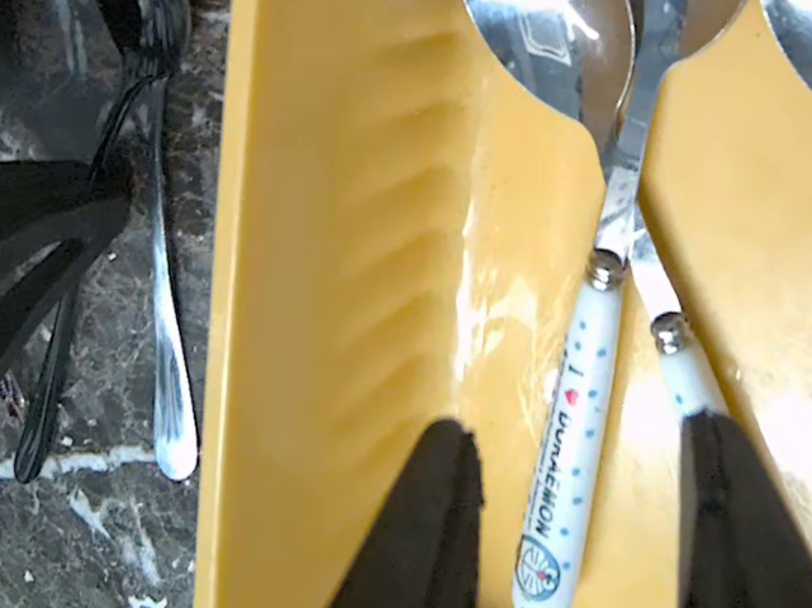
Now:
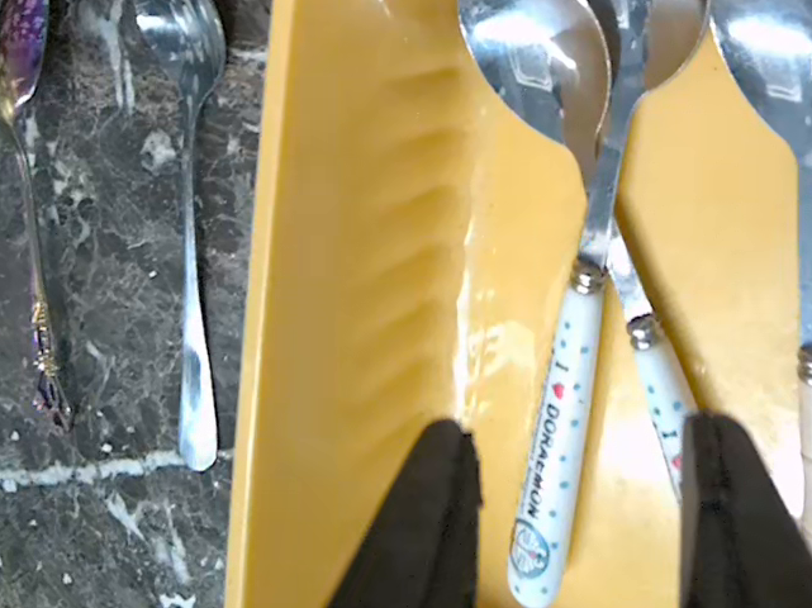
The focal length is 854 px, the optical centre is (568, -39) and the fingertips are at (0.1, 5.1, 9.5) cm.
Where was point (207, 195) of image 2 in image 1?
[171, 171]
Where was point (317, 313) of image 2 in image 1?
[297, 309]
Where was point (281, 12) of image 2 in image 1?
out of view
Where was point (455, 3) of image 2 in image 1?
out of view
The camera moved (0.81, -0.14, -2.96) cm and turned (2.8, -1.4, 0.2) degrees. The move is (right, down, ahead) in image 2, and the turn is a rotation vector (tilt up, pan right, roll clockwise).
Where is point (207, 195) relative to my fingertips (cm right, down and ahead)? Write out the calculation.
Match in image 1: (171, 171)
Lens distortion: small, but non-square pixels can throw off triangulation
Depth: about 28.1 cm
Right of the camera: about -11.9 cm
Down from the camera: about 7.2 cm
From the fingertips = (right, down, depth) - fingertips = (-11.9, 7.2, 28.1) - (0.1, 5.1, 9.5) = (-12.0, 2.1, 18.6) cm
Would the fingertips close on that exact spot? no
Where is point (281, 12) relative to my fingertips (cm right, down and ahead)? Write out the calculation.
Match in image 1: out of view, so can't triangulate
Depth: about 17.5 cm
Right of the camera = (x - centre x) * depth / focal length = (281 - 568) * 17.5 / 854 = -5.9 cm
Down from the camera = (y - centre y) * depth / focal length = (12 - (-39)) * 17.5 / 854 = 1.0 cm
From the fingertips = (right, down, depth) - fingertips = (-5.9, 1.0, 17.5) - (0.1, 5.1, 9.5) = (-6.0, -4.1, 8.0) cm
Would the fingertips close on that exact spot? no
